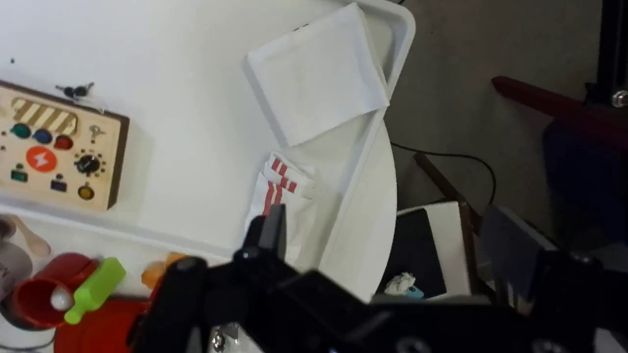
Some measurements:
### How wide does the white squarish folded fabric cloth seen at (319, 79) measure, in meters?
It's about 0.18 meters across.

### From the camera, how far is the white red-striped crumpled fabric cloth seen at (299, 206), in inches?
Close to 22 inches.

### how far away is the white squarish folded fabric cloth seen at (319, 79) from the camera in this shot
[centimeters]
About 51 centimeters from the camera.

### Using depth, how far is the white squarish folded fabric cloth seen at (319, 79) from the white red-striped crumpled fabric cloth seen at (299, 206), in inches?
Estimated: 8 inches.

